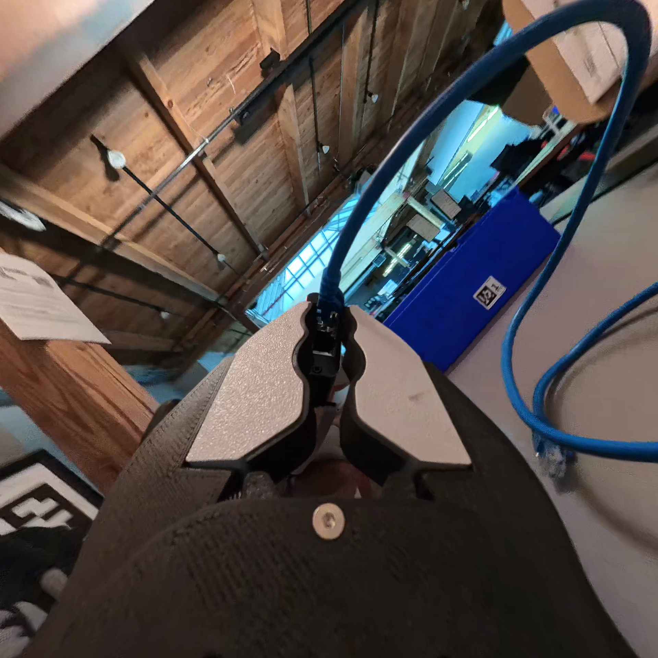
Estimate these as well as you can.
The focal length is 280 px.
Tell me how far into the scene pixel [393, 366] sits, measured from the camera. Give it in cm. Depth: 9.1 cm.
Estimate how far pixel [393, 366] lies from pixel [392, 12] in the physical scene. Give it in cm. It comes to 593.1 cm.
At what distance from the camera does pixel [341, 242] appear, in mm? Depth: 110 mm.
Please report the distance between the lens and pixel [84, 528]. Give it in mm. 567 mm from the camera.
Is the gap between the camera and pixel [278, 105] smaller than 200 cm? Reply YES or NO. NO.
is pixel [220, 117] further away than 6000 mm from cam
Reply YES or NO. NO.
